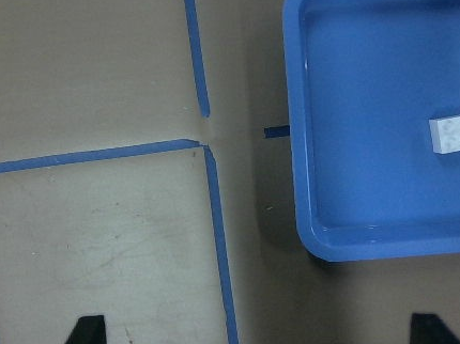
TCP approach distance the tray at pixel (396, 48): 0.33 meters
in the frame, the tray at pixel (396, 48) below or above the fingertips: Above
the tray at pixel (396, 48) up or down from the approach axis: Up
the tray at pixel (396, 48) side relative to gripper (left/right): Right
